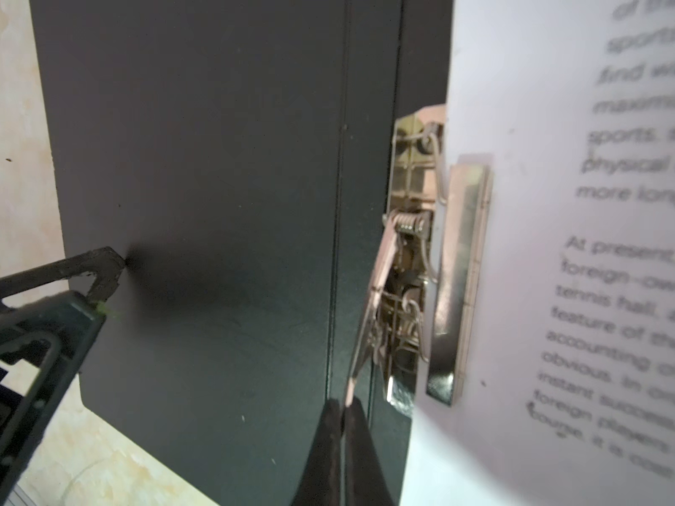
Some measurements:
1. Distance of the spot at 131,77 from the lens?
15 centimeters
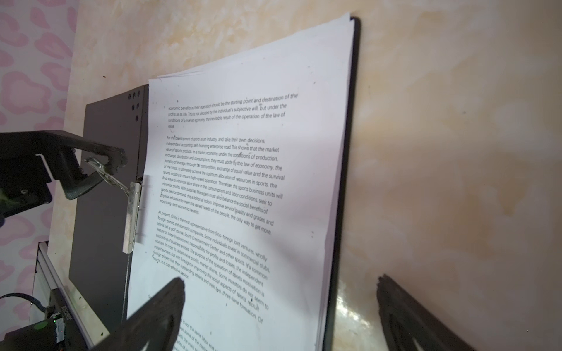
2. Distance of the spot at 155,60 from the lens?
24 centimeters
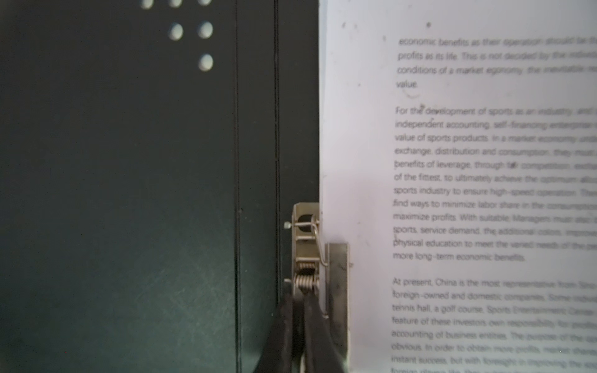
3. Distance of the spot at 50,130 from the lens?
11 centimeters
